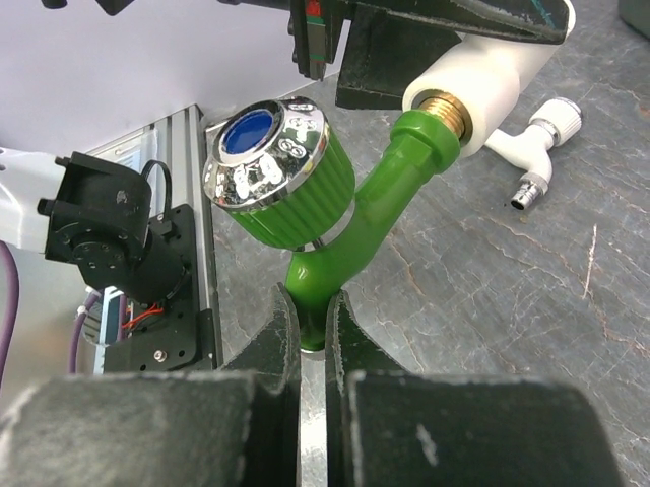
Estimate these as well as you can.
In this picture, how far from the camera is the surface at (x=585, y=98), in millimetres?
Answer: 386mm
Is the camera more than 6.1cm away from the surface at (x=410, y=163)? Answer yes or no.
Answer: yes
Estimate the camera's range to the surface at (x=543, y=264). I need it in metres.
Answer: 0.311m
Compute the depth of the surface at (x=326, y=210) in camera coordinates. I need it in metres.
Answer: 0.109m
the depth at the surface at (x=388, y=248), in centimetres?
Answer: 36.2cm
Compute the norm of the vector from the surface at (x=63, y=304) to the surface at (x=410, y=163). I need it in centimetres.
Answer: 45.8cm
